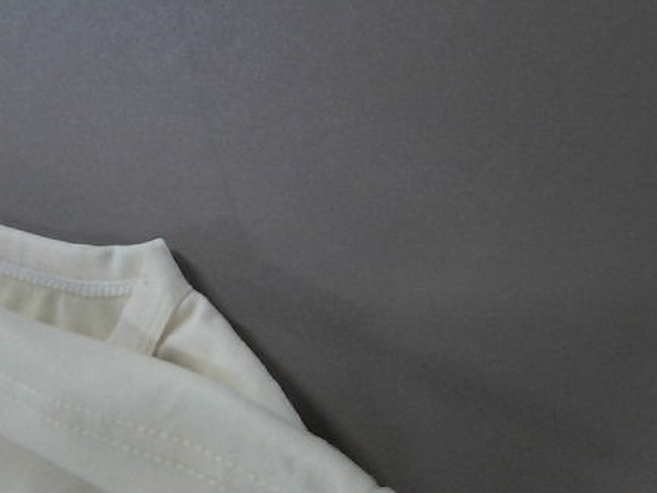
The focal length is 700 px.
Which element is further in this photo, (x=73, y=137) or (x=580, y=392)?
(x=73, y=137)

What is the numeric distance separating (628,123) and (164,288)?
142 mm

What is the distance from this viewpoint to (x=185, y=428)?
0.187 m

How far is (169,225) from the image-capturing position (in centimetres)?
22.2

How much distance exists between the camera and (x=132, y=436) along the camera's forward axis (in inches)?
7.57

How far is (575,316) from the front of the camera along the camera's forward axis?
0.195m

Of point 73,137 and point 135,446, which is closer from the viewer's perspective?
point 135,446

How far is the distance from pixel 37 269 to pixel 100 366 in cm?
5.0

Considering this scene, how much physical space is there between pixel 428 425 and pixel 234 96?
11.6 centimetres

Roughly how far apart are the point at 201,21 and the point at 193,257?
0.078 metres

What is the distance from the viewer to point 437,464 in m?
0.197

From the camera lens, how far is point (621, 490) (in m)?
0.188

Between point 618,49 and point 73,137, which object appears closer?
point 618,49

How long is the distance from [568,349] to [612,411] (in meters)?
0.019

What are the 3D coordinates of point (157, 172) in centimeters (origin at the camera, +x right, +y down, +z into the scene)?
(-5.6, -2.4, 22.5)

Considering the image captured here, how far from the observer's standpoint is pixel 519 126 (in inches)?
8.03

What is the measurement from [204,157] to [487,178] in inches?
3.46

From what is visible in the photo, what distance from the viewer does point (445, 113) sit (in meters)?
0.209

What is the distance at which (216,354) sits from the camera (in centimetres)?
20.4

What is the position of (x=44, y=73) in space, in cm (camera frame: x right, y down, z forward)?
(-9.9, -6.1, 23.8)

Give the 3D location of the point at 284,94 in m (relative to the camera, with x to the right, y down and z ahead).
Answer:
(-0.014, -0.048, 0.219)
